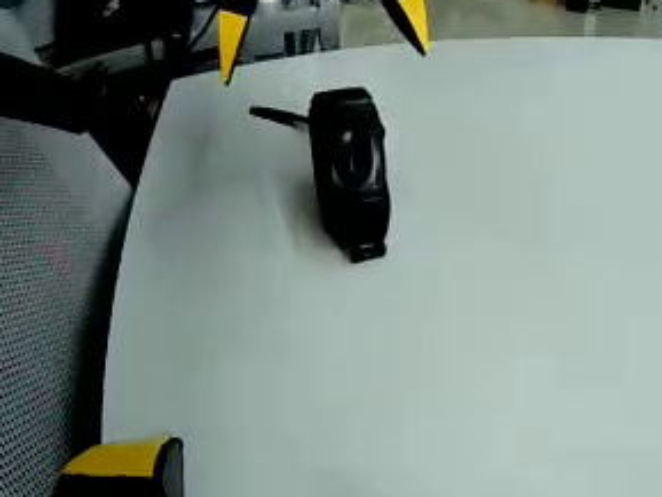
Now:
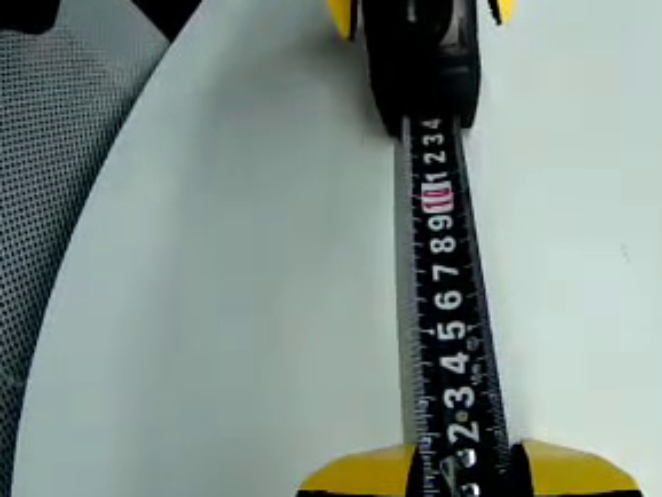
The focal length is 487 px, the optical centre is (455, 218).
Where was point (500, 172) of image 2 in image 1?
[417, 258]
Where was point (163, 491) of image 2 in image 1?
[257, 479]
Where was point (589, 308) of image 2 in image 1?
[490, 319]
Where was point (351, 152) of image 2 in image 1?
[319, 258]
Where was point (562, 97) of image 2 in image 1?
[443, 208]
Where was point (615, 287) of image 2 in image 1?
[501, 307]
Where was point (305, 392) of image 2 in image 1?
[339, 394]
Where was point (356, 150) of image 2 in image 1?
[321, 256]
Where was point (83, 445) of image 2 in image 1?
hidden
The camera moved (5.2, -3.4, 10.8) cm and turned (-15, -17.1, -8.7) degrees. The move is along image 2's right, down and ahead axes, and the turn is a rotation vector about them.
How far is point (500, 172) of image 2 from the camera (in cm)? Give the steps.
Match in image 1: (417, 258)
Lens distortion: small
With the camera's turn undone = (417, 258) rotated by (15, 17.1, 8.7) degrees = (569, 133)
Parallax in x = 569 - 500 = 69 px
Pixels from centre = 569 - 455 = 114 px
Depth = (focal length × move right - pixels from centre × move ahead) / parallax = (487 × 5.2 - 114 × 10.8) / 69 = (2532.4 - 1231.2) / 69 = 1301.2 / 69 = 18.9 cm
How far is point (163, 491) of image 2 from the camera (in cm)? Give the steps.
Match in image 1: (257, 479)
Lens distortion: too large to triangulate
Depth by eye ≈ 11.6 cm
